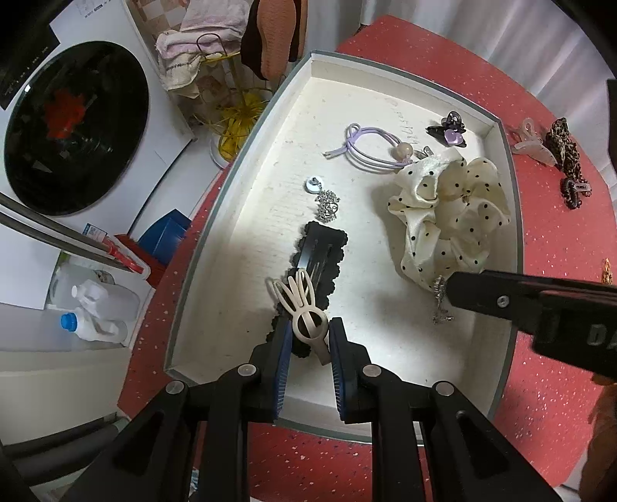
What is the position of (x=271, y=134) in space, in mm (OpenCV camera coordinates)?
(-31, -100, 163)

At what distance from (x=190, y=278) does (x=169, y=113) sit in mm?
832

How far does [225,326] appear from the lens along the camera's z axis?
5.69 inches

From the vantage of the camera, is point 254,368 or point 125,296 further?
point 125,296

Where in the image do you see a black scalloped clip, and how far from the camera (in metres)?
[316,267], 0.144 metres

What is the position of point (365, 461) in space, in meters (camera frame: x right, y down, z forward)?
(0.040, 0.143, 0.126)

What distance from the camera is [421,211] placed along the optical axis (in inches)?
5.04

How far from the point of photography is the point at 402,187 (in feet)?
0.417

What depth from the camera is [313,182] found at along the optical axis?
16.0cm

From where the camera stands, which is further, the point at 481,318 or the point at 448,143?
the point at 448,143

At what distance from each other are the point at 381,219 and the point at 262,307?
0.099 metres

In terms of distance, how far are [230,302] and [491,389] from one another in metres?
0.191

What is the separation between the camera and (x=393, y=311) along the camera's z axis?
146 mm

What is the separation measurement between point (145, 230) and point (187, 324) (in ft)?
2.772

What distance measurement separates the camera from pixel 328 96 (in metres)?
0.186

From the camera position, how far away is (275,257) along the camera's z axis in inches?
6.03

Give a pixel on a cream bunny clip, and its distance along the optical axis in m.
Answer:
[305, 309], 0.130 m

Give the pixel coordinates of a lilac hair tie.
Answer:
(366, 149)

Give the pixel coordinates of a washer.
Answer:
(73, 128)

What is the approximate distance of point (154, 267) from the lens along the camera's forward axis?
53.7 centimetres

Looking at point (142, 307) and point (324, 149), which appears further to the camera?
point (142, 307)
